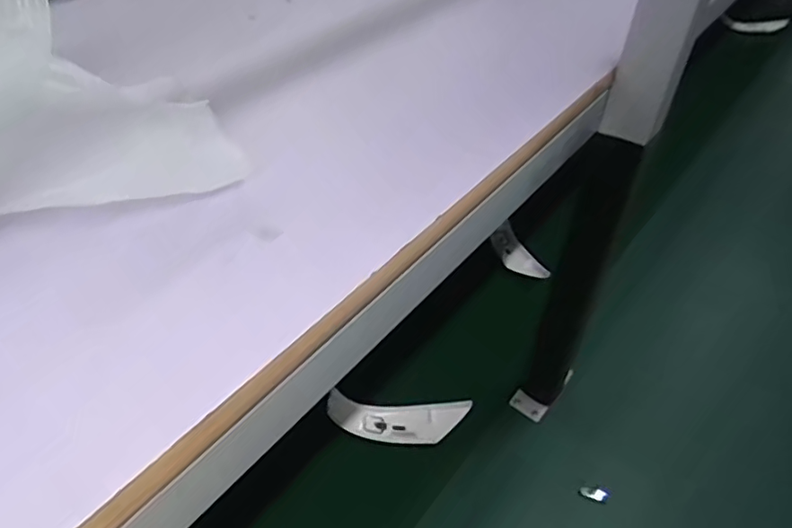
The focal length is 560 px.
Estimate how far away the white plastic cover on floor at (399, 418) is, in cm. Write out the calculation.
Edge pixels: (326, 404), (466, 416)
Actual size ≈ 18.0 cm
Size in the image = √((466 − 326)² + (416 − 404)²) = 141 px
Depth = focal length × actual size ÷ size in the image = 560 × 18.0 ÷ 141 = 71.5 cm
